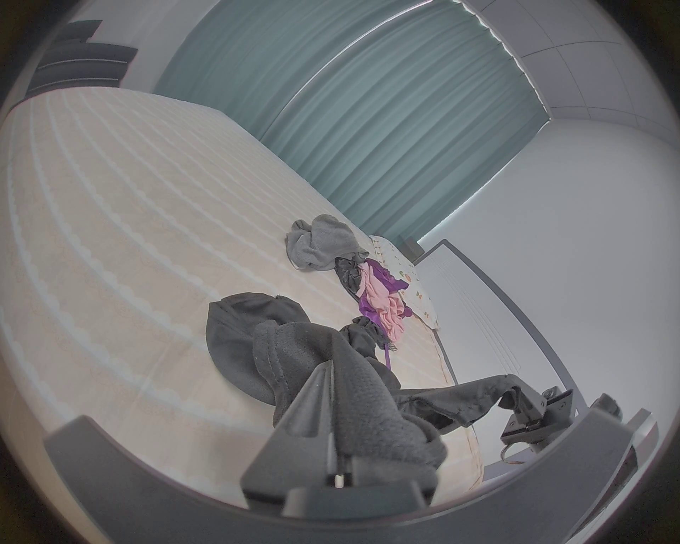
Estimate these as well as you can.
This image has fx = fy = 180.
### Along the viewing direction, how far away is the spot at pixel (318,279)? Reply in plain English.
It's about 19.0 inches away.

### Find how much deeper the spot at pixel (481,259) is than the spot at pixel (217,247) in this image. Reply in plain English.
It's 28.0 inches deeper.

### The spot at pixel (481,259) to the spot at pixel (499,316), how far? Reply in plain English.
The distance is about 17.4 inches.

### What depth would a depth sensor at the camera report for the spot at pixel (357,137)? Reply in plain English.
50.6 inches.

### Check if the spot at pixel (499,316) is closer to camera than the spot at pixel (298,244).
Nope.

